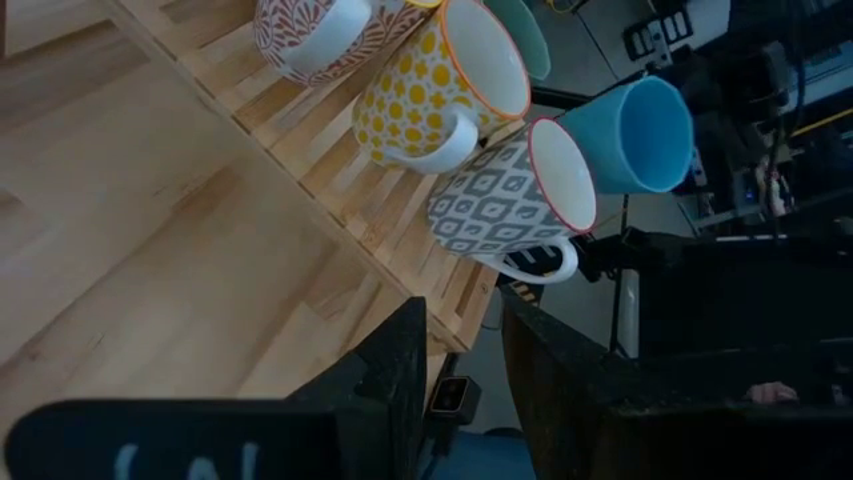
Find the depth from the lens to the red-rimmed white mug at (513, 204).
26.6 centimetres
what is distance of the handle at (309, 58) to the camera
24.7 centimetres
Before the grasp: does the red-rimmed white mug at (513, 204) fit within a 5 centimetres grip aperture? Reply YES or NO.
NO
